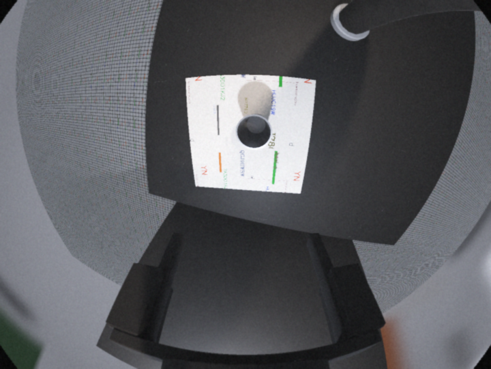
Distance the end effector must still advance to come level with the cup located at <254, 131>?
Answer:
33.1 centimetres
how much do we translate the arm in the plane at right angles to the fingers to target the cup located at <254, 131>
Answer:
right: 1.7 centimetres; up: 0.5 centimetres
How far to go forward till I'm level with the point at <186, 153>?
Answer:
36.0 centimetres
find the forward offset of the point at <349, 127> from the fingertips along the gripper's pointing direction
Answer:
31.1 centimetres
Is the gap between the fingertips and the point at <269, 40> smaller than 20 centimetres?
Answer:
no
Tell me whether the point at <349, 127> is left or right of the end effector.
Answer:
right
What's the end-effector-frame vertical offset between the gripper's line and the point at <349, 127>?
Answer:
up: 3.2 centimetres
